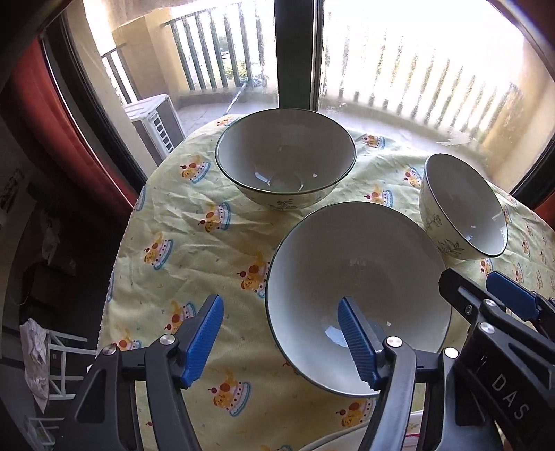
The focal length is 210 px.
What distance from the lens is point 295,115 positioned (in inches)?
8.09

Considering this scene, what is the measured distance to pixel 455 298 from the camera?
87 millimetres

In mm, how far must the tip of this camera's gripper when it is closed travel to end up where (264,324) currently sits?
59

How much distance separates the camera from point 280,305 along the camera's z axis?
4.83 inches

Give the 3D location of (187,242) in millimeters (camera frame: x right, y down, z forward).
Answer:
(-98, 0, 212)

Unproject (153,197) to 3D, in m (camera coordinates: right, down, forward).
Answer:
(-0.156, -0.055, 0.225)

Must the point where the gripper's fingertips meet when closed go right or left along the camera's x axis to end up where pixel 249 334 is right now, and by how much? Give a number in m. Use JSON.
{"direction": "left", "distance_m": 0.027}

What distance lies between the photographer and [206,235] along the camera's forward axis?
0.704 ft

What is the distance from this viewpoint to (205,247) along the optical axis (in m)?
0.208

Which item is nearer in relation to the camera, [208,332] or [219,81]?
[208,332]

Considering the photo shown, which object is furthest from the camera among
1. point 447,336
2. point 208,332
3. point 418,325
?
point 447,336

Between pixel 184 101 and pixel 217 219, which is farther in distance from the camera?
pixel 184 101

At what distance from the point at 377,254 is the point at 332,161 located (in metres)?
0.103

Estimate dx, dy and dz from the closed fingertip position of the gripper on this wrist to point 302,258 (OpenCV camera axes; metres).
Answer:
(0.015, -0.024, 0.009)

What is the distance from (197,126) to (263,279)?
1.800 metres

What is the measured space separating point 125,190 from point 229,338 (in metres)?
0.926

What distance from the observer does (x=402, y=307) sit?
0.140 metres

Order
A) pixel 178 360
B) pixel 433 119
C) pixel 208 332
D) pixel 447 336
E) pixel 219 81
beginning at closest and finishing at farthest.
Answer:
pixel 178 360
pixel 208 332
pixel 447 336
pixel 433 119
pixel 219 81

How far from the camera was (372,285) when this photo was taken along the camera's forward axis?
0.505 ft

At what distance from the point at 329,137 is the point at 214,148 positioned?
0.162 meters

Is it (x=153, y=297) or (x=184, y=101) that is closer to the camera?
(x=153, y=297)

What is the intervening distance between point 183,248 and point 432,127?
230.7cm

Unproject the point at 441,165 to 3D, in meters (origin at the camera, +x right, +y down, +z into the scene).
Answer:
(0.180, -0.086, 0.177)

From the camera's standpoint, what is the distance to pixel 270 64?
55.22 inches

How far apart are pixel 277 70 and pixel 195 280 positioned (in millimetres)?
415

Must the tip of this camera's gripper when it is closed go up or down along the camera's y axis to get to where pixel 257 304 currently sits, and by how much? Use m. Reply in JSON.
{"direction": "down", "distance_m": 0.020}

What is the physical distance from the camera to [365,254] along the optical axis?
0.151 meters
